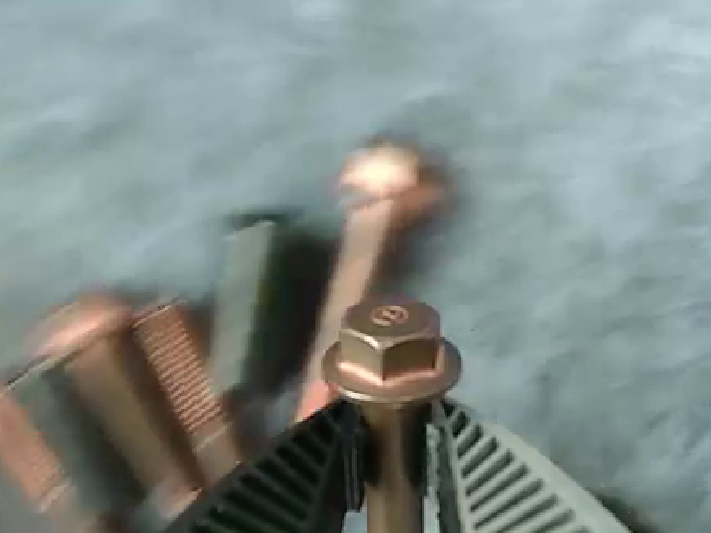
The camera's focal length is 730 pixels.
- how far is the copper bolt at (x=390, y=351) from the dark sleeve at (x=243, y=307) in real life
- ~4.5 cm.
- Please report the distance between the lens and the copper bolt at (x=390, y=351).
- ~10.7 cm.
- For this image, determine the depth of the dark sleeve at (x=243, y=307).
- ~14.3 cm.
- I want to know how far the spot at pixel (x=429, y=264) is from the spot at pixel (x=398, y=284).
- ~0.8 cm.
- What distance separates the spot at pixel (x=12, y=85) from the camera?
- ~15.5 cm.
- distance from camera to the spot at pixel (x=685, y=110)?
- ~12.9 cm.
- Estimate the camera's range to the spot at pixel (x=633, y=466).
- ~14.5 cm.
